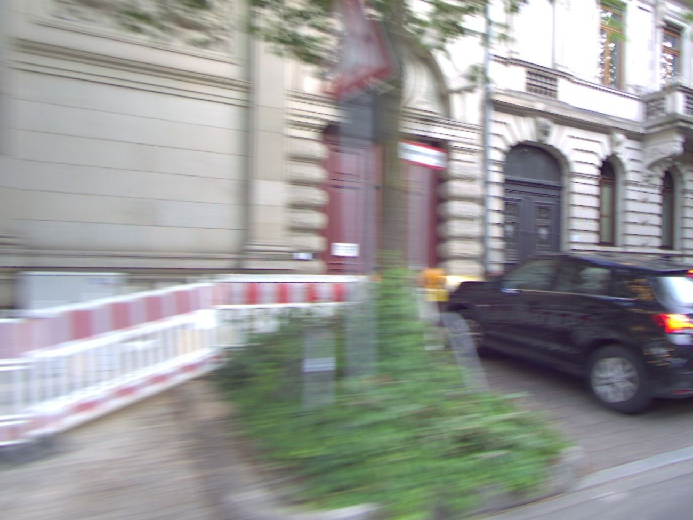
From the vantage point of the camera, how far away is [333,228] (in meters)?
10.3

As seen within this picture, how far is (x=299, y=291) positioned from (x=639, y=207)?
435 inches

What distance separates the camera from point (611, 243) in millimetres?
13401

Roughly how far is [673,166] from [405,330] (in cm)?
1385

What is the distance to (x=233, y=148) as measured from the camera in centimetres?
913

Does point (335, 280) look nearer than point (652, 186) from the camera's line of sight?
Yes

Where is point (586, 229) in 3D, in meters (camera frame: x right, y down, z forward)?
(6.07, -0.75, 12.75)

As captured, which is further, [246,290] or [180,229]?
[180,229]

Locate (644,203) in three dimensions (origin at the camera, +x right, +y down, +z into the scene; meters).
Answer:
(8.24, -1.51, 13.77)

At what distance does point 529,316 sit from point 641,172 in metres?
7.55

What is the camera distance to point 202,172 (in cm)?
892

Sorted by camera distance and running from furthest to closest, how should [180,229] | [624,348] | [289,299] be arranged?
[180,229]
[289,299]
[624,348]

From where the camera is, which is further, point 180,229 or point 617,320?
point 180,229

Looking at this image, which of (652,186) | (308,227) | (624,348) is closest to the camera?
(624,348)

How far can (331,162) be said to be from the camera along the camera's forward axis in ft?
33.7

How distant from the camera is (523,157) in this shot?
1401cm

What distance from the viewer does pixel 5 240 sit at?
25.1 ft

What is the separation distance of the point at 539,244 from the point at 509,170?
6.55 ft

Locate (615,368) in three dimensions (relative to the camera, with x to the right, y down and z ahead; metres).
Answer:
(2.80, 1.08, 5.19)

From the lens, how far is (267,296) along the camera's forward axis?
22.1 feet

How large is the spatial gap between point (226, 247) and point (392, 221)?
550 cm

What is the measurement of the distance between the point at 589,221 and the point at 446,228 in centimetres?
503

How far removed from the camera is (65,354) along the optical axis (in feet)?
15.2
